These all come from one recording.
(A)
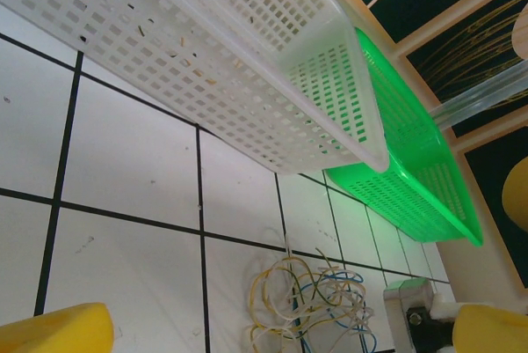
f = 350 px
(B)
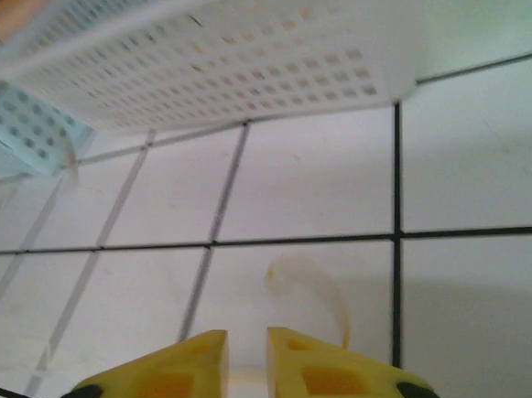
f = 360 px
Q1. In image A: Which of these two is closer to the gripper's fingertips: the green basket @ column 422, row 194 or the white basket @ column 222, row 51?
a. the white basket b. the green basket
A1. a

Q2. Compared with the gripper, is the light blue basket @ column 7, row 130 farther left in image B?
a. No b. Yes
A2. b

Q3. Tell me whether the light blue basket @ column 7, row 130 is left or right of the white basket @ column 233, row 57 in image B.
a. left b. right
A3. a

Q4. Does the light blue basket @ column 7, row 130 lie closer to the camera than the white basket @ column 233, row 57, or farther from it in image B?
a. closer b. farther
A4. b

